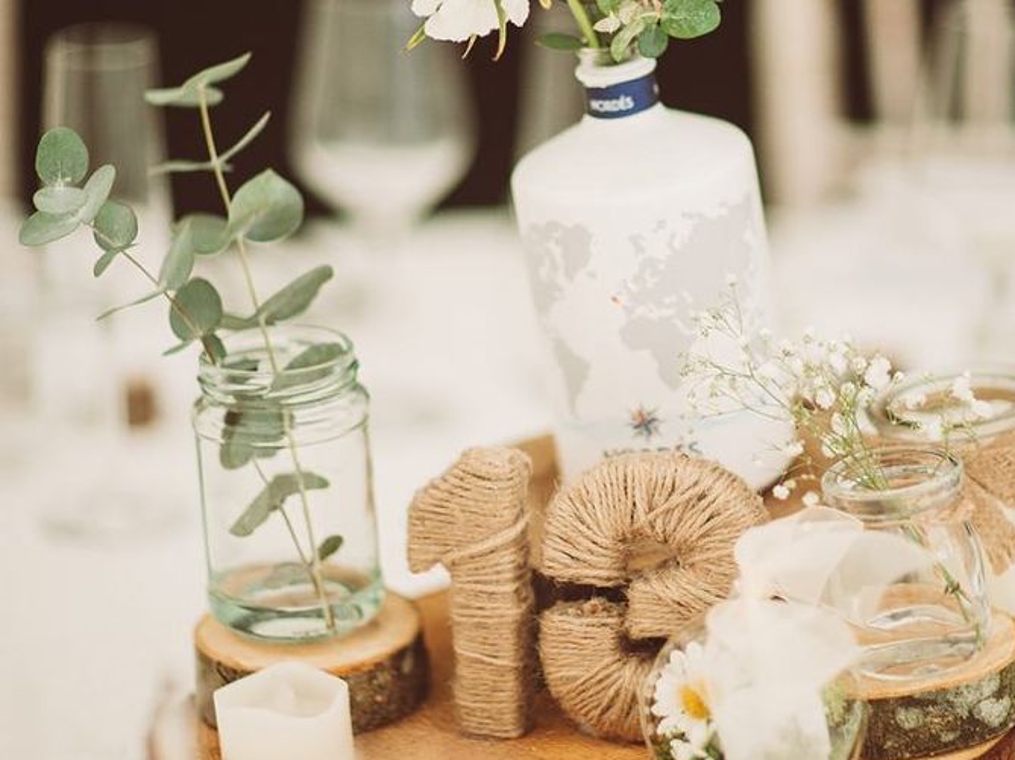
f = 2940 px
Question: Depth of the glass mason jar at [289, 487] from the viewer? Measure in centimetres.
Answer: 114.3

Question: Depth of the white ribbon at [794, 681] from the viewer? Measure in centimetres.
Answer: 101.9

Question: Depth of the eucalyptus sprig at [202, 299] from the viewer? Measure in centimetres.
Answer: 112.1

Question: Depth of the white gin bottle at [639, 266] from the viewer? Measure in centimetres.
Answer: 113.7

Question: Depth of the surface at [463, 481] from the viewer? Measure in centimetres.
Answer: 110.4

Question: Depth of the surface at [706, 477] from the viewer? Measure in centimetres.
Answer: 108.9

